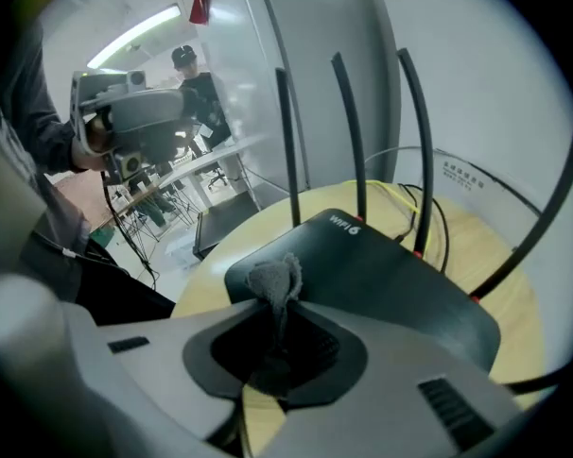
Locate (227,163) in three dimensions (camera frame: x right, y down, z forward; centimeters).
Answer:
(-51.3, -57.1, 112.2)

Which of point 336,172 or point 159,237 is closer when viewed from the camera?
point 336,172

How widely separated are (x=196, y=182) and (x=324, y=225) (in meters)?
1.186

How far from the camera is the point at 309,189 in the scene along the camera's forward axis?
41.8cm

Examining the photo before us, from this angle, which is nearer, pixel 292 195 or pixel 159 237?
pixel 292 195

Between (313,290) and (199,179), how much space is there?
124.4cm

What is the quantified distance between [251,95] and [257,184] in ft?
1.327

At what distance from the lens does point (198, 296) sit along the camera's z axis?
0.178m

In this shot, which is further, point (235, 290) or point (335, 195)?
point (335, 195)

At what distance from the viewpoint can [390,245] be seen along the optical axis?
13.2cm

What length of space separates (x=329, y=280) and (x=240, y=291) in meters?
0.086

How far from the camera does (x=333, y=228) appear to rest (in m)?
0.168

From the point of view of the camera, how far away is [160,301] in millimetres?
202

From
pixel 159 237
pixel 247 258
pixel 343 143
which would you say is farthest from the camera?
pixel 159 237

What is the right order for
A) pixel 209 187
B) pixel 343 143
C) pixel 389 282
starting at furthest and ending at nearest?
1. pixel 209 187
2. pixel 343 143
3. pixel 389 282

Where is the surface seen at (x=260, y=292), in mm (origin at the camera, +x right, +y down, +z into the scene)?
(-20, 49, 104)

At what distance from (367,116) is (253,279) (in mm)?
611

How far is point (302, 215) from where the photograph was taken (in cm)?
27.3

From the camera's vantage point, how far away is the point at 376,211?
0.235m

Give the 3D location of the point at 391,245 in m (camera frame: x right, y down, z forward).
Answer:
(0.112, 0.017, 0.132)

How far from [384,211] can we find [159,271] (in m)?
1.980

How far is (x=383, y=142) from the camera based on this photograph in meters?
0.497

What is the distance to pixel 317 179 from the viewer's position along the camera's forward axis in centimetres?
41.3
